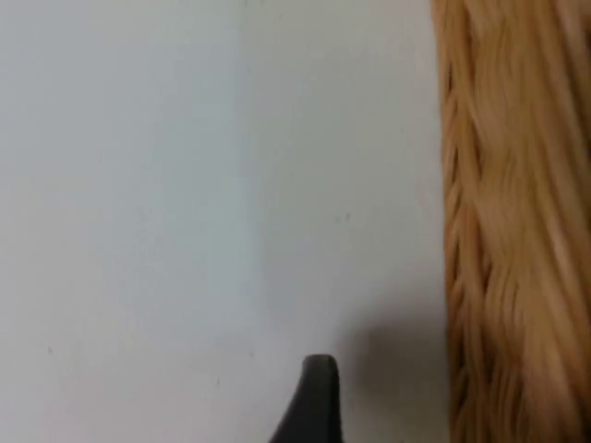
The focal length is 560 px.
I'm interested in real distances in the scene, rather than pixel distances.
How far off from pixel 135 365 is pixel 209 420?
0.84 inches

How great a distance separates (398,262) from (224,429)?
57 mm

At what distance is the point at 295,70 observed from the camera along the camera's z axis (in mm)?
135

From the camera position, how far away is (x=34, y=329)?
12.7 centimetres

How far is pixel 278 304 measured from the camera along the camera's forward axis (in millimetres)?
135

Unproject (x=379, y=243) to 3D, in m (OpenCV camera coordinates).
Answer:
(0.019, 0.003, 0.138)

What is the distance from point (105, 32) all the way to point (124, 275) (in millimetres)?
56

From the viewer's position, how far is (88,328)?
0.13 meters

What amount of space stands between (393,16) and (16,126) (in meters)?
0.09

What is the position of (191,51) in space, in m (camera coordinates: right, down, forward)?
(-0.025, -0.042, 0.133)

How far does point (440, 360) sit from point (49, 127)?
106 mm

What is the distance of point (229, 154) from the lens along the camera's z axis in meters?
0.13

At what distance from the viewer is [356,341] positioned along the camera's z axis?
13.6 centimetres

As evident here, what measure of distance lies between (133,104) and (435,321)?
88mm

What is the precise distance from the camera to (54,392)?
0.13m

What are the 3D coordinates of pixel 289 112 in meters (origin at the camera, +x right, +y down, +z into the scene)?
(-0.002, -0.029, 0.135)

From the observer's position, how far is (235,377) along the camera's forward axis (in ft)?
0.44

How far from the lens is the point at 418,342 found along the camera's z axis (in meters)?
0.14
